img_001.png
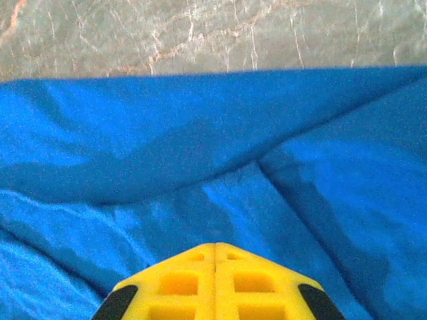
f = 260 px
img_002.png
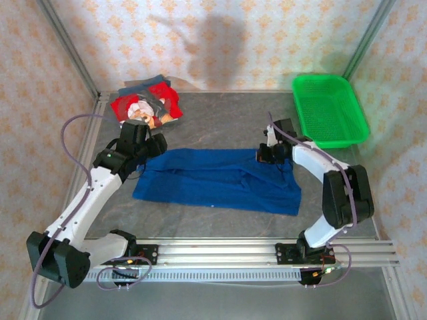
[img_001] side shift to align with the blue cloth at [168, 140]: left: 0.03 m
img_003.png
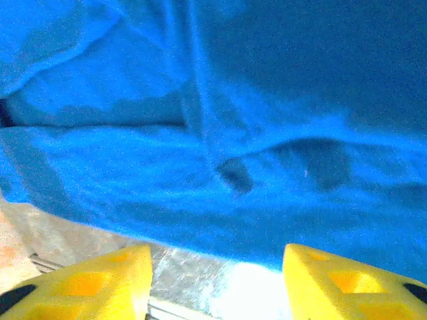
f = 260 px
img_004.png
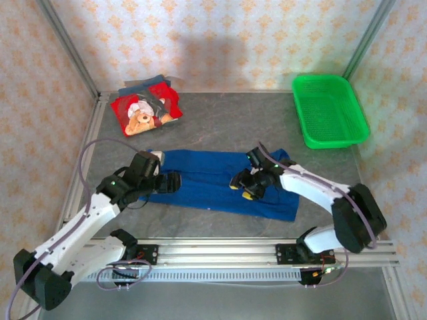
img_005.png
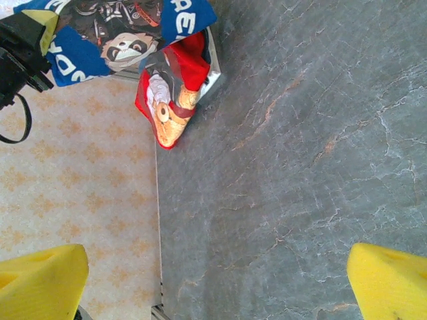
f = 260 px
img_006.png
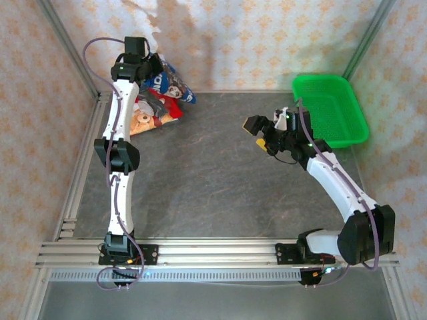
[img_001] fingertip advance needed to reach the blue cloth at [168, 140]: 0.08 m
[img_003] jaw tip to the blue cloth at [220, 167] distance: 0.04 m
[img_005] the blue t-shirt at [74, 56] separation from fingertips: 0.39 m
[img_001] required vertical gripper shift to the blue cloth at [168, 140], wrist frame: up: 0.01 m
